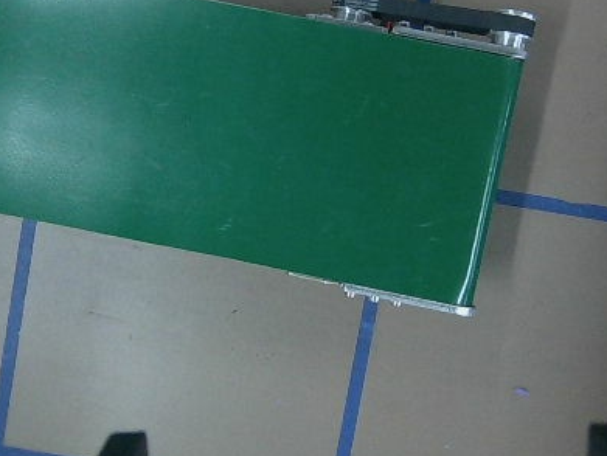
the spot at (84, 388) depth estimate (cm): 51.9
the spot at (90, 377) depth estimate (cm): 51.8
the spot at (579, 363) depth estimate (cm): 50.1
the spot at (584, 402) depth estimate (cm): 50.5
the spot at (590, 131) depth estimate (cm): 47.8
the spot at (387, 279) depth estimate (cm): 42.9
